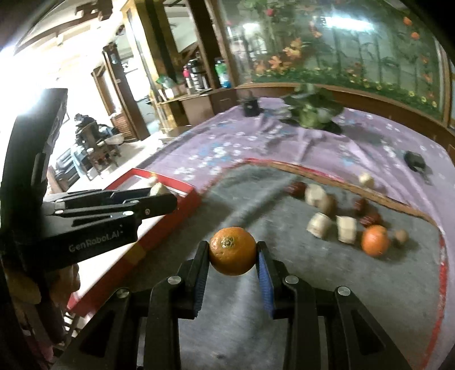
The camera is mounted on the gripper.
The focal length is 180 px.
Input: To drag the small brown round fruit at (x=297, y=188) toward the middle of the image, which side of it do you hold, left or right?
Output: Left
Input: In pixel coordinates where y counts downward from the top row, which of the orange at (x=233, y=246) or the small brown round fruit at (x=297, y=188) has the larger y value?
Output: The orange
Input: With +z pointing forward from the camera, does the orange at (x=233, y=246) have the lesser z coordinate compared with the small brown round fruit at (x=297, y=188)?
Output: Yes
